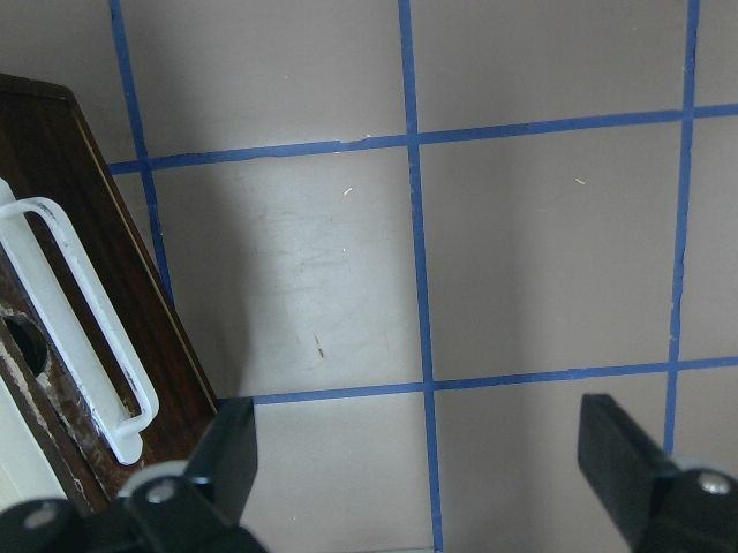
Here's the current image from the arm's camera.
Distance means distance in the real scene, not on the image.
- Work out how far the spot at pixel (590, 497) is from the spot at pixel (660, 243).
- 27 cm or so.
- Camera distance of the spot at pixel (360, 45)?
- 45 cm, roughly.
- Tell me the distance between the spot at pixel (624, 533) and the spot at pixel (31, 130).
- About 44 cm apart.
